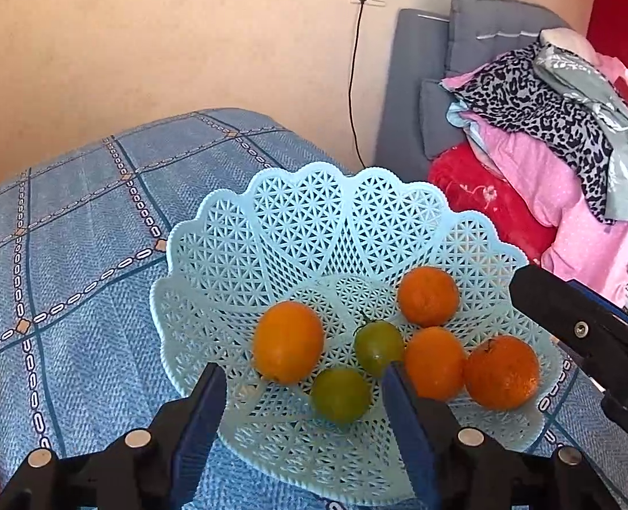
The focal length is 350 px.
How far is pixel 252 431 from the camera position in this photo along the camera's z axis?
124 mm

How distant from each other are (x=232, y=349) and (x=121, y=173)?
25.5cm

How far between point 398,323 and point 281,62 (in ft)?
3.656

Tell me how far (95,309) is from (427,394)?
8.25 inches

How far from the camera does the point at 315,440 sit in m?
0.143

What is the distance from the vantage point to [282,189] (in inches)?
9.34

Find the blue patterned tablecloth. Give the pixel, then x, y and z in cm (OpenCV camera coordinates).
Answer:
(66,256), at (-20.0, -0.2, 23.6)

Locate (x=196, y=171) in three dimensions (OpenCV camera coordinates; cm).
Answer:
(-10.9, -7.9, 31.3)

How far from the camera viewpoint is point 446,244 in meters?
0.238

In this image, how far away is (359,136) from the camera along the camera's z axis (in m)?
1.476

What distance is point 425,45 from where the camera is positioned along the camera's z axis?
1199mm

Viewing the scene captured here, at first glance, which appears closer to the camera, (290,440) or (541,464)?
(541,464)

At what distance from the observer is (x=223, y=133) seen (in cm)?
38.2

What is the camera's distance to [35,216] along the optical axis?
27.4 centimetres

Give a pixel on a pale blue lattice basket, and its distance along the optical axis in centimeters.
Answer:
[307,199], 24.7 centimeters

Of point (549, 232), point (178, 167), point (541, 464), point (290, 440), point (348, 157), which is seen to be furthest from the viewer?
point (348, 157)

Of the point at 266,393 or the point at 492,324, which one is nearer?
the point at 266,393

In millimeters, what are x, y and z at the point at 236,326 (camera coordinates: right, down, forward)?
(-43, 39, 191)

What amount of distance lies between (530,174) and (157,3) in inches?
49.93
